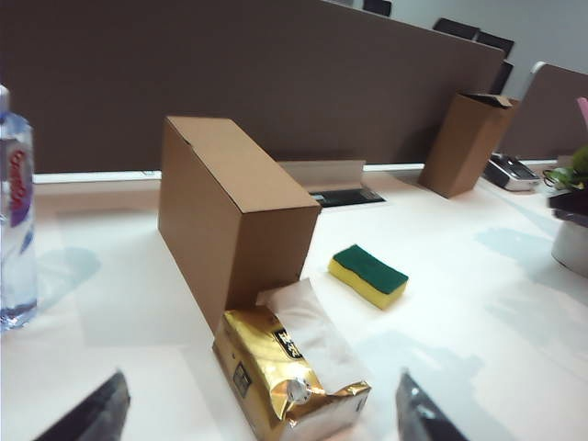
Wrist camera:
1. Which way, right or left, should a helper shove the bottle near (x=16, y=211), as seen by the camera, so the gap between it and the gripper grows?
Left.
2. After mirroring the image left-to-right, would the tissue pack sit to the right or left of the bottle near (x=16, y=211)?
Left.
